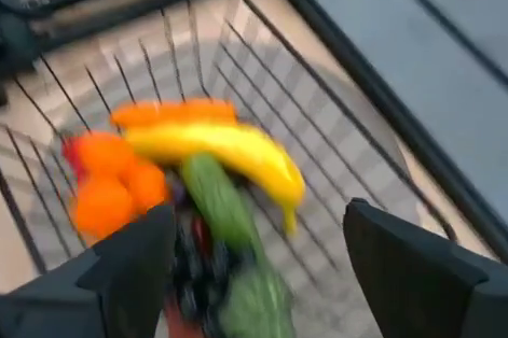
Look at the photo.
lateral gap from the jaws to the cucumber at (216, 197):
Left 2.4 cm
finger-to-basket at (320, 104) gap:
31.6 cm
fingertips → the yellow banana at (233, 149):
18.6 cm
camera range to the cucumber at (216, 197):
27.1 cm
